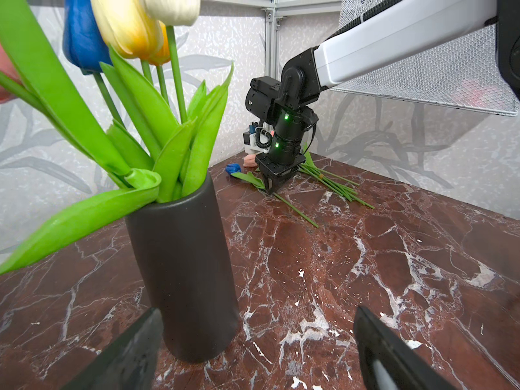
Of the black cylindrical vase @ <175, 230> and the yellow tulip @ <129, 30>, which do my fingertips lie closer to?
A: the black cylindrical vase
B: the yellow tulip
=> A
Suppose you drive the end effector forward by 8 cm. Would you still come up short of the blue tulip @ <86, 50>?
A: No
B: Yes
=> B
In the wrist view, how should the gripper be shifted to sit in line with the stem @ <168, 27>?
A: right by 5 cm / down by 11 cm
B: left by 5 cm / up by 11 cm
C: left by 5 cm / down by 11 cm
D: right by 5 cm / up by 11 cm
=> B
Along the approach direction, how far must the gripper still advance to reach the stem @ <168, 27>?
A: 17 cm
B: 27 cm
C: 10 cm
=> C
left/right distance from the fingertips to the blue tulip @ <86, 50>
A: left by 11 cm
B: right by 11 cm
=> A
